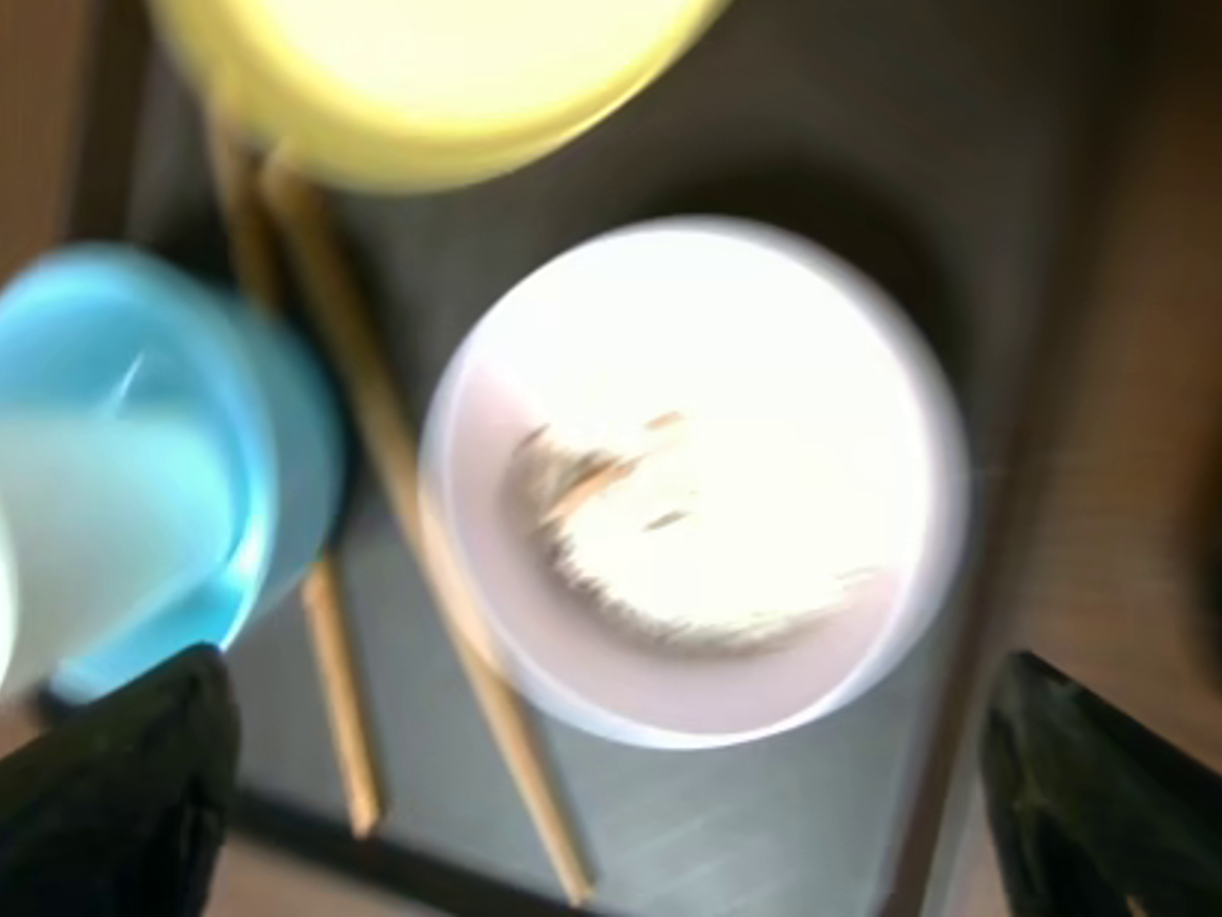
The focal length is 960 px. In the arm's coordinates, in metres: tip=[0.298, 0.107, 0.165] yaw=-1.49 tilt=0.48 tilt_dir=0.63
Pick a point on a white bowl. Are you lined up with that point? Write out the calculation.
White bowl: at (702, 315)
Spot straight below the gripper: (762, 500)
Offset right in the picture ~ -0.015 m
Offset up in the picture ~ 0.047 m
Picture right, in the arm's axes = (cos(yaw), sin(yaw)) = (cos(-1.49), sin(-1.49)) = (0.081, -0.997)
Picture up, in the arm's axes = (-sin(yaw), cos(yaw)) = (0.997, 0.081)
Move = offset right * picture right + offset up * picture up = -0.015 * (0.081, -0.997) + 0.047 * (0.997, 0.081) = (0.046, 0.019) m
Goal = tip + move = (0.298, 0.107) + (0.046, 0.019) = (0.344, 0.126) m
Distance to move = sqrt(0.046**2 + 0.019**2) = 0.050 m
Lined up (within 0.02 m)? 0.050 >= 0.02, so no
